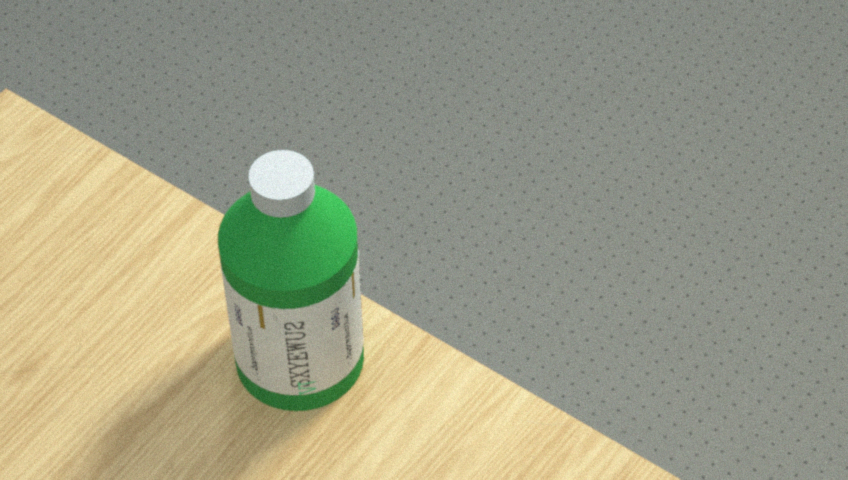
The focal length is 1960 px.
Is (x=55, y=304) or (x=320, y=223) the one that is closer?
(x=320, y=223)

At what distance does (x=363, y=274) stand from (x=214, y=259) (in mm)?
800

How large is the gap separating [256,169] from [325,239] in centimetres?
4.7

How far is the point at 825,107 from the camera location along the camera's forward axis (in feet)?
6.536

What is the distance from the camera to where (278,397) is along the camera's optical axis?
3.272 feet

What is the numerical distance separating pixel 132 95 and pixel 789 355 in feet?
2.345

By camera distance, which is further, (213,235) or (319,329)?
(213,235)

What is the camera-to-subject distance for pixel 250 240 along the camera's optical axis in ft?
3.030

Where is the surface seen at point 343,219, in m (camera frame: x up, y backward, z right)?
(0.010, -0.940, -0.039)

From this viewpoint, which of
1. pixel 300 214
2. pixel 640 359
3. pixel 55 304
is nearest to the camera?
pixel 300 214

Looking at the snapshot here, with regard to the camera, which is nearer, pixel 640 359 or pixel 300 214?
pixel 300 214

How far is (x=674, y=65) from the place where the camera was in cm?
203.1

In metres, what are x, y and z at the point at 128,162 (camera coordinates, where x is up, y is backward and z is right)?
(0.044, -1.111, -0.167)

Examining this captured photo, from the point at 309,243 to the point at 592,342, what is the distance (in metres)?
0.920

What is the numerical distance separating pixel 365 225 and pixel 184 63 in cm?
29.1

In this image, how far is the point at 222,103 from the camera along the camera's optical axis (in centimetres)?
200.4

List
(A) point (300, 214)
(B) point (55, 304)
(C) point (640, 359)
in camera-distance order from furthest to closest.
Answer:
(C) point (640, 359)
(B) point (55, 304)
(A) point (300, 214)

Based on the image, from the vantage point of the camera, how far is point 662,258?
1873 millimetres

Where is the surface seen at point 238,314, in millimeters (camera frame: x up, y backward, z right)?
(-36, -958, -91)

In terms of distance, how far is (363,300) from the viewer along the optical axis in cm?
104.9

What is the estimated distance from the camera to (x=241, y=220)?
929 millimetres

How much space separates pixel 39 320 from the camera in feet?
3.420

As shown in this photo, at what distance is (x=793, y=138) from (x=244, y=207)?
1135mm
